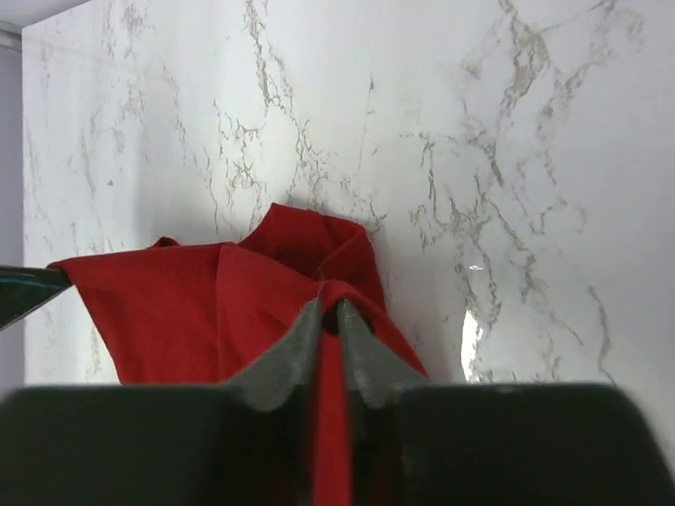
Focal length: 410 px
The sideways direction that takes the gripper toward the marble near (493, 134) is right.
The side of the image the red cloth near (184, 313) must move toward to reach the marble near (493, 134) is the right.
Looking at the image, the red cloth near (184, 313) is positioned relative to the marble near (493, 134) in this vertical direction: down.
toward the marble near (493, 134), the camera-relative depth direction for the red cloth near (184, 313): closer
